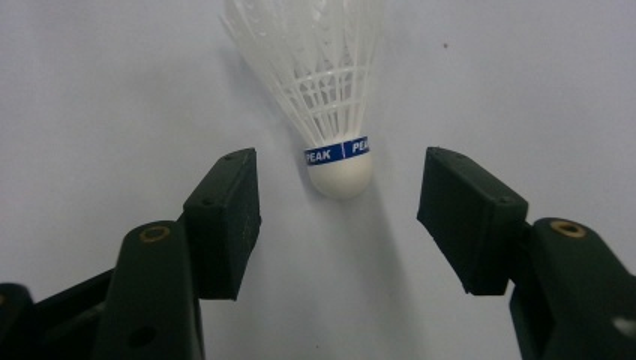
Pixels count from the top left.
Q: Say the depth of the spot at column 86, row 296. I need it in cm. No need to be exact. Digits only.
A: 6
Q: Say the depth of the spot at column 396, row 282. I need it in cm. No need to be exact. Digits only.
A: 14
Q: Say the depth of the spot at column 302, row 248. I need it in cm. No need to be exact. Digits only.
A: 14
Q: Say the depth of the spot at column 482, row 297. I need it in cm. No need to be exact. Digits only.
A: 14
Q: Say the depth of the spot at column 611, row 173. I need it in cm. No need to be exact. Digits only.
A: 15
Q: Say the depth of the spot at column 537, row 236. I need it in cm. No need to be exact. Digits only.
A: 7
Q: From the camera, how far is the spot at column 71, row 117, in cm? No need to be exact. Digits only.
A: 15
